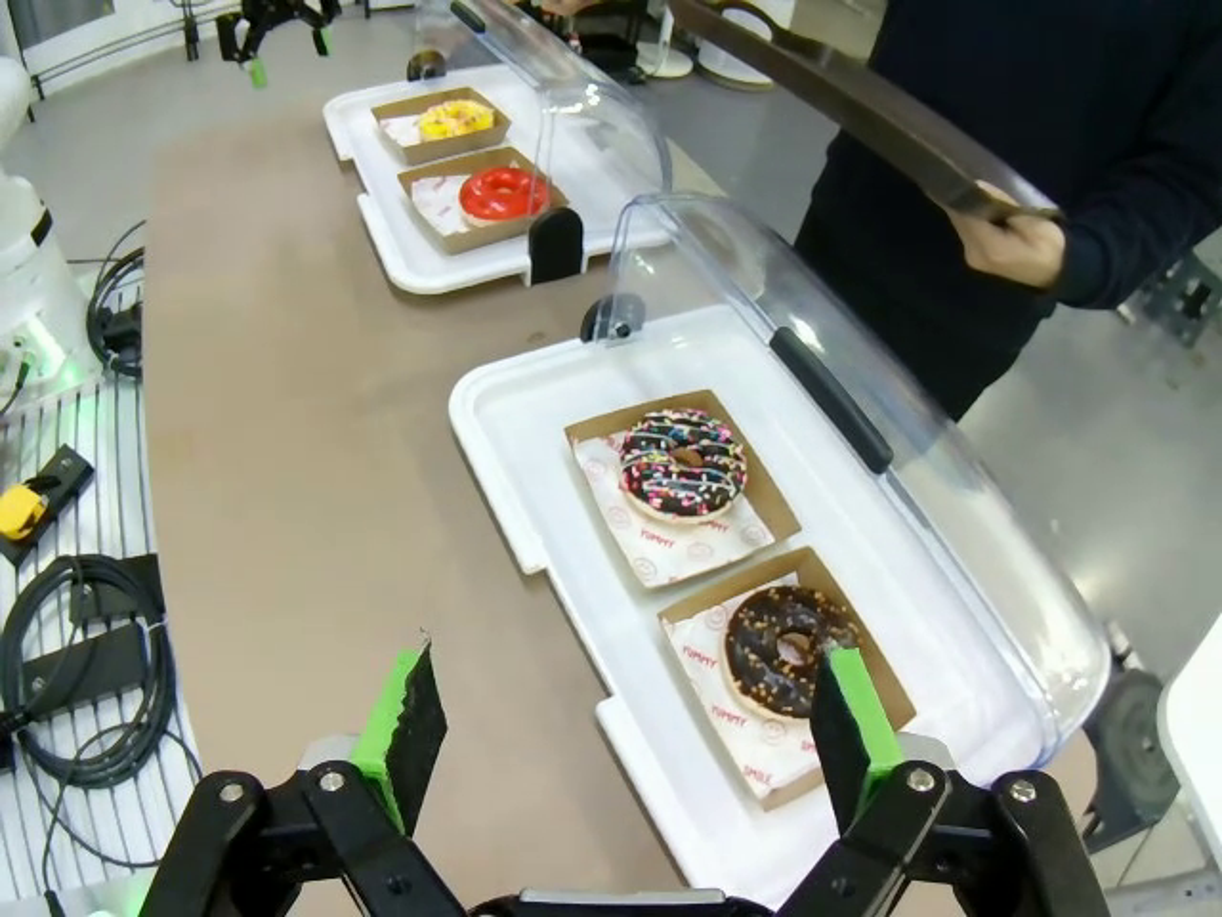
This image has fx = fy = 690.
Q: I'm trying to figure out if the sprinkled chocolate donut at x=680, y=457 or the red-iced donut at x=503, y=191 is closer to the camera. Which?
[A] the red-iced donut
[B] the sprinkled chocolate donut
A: B
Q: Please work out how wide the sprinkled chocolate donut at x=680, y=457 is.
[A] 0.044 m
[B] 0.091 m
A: B
